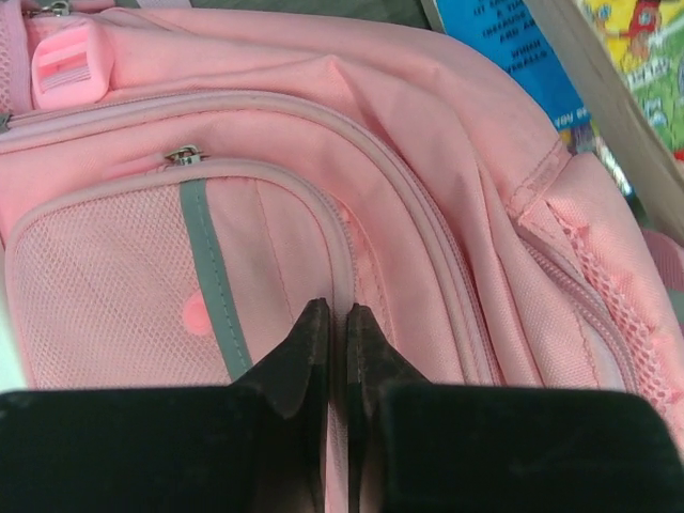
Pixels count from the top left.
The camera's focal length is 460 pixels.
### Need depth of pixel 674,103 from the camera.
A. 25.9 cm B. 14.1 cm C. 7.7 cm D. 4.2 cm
B

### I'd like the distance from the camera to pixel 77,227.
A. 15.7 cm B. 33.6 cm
A

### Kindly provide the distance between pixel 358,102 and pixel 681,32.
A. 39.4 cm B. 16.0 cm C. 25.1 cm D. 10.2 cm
D

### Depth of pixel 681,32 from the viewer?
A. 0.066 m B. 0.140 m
B

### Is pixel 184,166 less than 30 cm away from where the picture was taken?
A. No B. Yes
B

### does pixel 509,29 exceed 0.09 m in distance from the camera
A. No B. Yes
B

